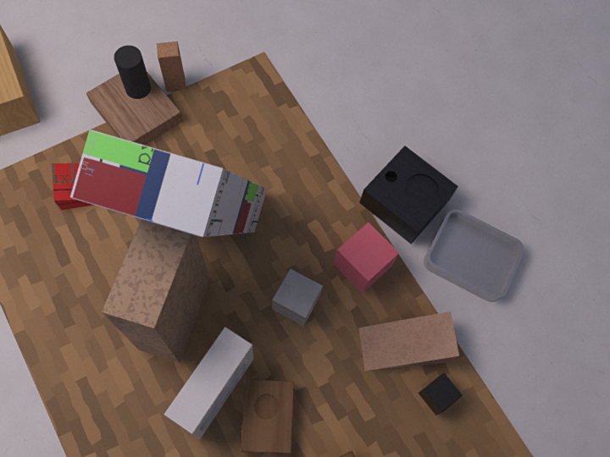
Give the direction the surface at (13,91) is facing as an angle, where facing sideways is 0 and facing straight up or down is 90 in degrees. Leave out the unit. 90
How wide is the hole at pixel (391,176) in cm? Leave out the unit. 1.3
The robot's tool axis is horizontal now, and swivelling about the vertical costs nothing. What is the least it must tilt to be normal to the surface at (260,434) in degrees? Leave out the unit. 90
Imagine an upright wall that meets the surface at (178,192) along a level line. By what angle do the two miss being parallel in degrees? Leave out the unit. 67
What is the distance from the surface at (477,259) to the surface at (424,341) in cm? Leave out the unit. 11.2
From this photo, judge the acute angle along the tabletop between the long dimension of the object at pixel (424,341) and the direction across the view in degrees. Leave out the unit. 6
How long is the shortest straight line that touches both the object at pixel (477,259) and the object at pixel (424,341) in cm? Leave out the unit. 4.0
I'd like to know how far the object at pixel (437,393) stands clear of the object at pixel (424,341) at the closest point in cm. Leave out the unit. 1.2
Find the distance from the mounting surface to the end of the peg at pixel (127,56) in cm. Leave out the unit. 5.5
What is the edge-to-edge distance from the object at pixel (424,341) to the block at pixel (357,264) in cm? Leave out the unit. 3.4
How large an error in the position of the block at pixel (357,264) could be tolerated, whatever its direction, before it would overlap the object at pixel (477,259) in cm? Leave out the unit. 3.3
